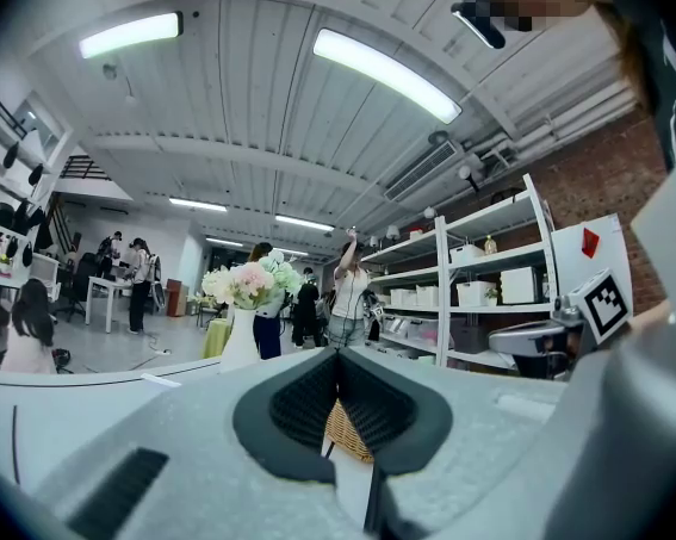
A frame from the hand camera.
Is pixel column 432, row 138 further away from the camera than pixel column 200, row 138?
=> no
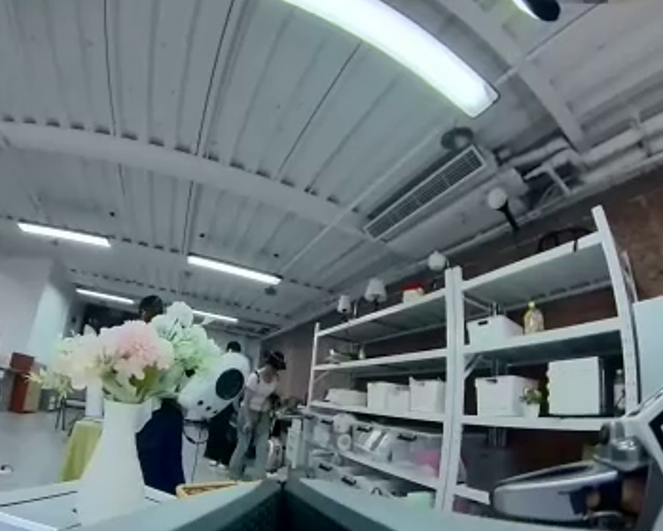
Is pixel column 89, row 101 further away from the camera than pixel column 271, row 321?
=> no
